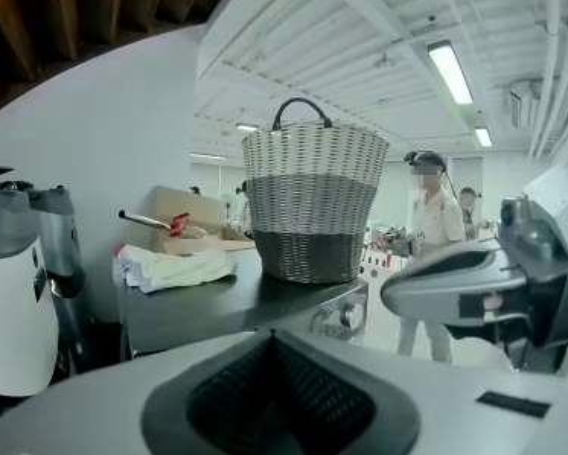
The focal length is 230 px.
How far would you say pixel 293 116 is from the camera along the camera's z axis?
362.6 cm

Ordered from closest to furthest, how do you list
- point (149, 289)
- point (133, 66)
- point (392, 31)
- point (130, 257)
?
point (149, 289) → point (130, 257) → point (133, 66) → point (392, 31)

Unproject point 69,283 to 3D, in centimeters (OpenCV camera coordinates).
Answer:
(-99.3, 28.1, 80.5)

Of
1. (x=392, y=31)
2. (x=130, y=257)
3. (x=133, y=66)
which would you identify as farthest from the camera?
(x=392, y=31)

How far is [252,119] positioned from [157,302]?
3923 millimetres

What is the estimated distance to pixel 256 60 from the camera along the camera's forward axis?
84.50 inches

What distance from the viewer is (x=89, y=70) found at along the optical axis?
0.99 metres

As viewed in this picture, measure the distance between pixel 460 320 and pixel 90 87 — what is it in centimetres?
189.9

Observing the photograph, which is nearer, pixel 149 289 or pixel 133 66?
pixel 149 289

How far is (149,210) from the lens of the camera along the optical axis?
150.5 cm

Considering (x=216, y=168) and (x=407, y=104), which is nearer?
(x=407, y=104)

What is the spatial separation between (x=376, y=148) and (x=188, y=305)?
58.8 cm

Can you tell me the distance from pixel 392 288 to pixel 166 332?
1.138ft

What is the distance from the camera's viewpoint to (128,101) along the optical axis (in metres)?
1.24

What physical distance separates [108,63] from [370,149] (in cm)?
172.8

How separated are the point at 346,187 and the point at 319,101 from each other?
3.13 meters

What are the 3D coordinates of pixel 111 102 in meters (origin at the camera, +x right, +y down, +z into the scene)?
(-1.137, -0.828, 1.159)

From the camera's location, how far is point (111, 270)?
53.90 inches

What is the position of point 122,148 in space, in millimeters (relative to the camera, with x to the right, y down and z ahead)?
(-1090, -532, 1286)

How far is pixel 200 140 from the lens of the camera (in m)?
4.31

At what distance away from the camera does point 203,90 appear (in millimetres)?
2750

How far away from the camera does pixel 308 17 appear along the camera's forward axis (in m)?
1.48

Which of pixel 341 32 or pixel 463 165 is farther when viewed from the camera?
pixel 463 165
